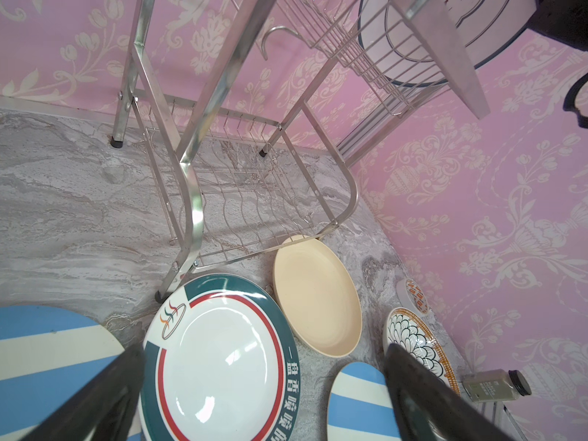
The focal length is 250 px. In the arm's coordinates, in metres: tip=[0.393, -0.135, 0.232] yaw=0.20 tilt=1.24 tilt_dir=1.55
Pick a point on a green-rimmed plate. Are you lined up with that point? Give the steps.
Green-rimmed plate: at (221, 371)
Going straight down, the gripper lands at: (132, 411)
Error right in the picture: about 0.087 m
Error up in the picture: about 0.040 m
Picture right, in the arm's axes = (cos(yaw), sin(yaw)) = (cos(0.20), sin(0.20)) = (0.980, 0.199)
Picture up, in the arm's axes = (-sin(yaw), cos(yaw)) = (-0.199, 0.980)
Move = error right * picture right + error up * picture up = 0.087 * (0.980, 0.199) + 0.040 * (-0.199, 0.980) = (0.077, 0.057) m
New position = tip + move = (0.393, -0.135) + (0.077, 0.057) = (0.470, -0.078) m
Length of the move = sqrt(0.077^2 + 0.057^2) = 0.096 m
Lined up (within 0.02 m)? 0.096 >= 0.02, so no
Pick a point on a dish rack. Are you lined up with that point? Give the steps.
Dish rack: at (236, 204)
Going straight down, the gripper lands at: (132, 411)
Error right in the picture: about 0.086 m
Error up in the picture: about 0.292 m
Picture right, in the arm's axes = (cos(yaw), sin(yaw)) = (cos(0.20), sin(0.20)) = (0.980, 0.199)
Picture up, in the arm's axes = (-sin(yaw), cos(yaw)) = (-0.199, 0.980)
Move = error right * picture right + error up * picture up = 0.086 * (0.980, 0.199) + 0.292 * (-0.199, 0.980) = (0.026, 0.303) m
New position = tip + move = (0.393, -0.135) + (0.026, 0.303) = (0.419, 0.168) m
Length of the move = sqrt(0.026^2 + 0.303^2) = 0.304 m
Lined up (within 0.02 m)? 0.304 >= 0.02, so no
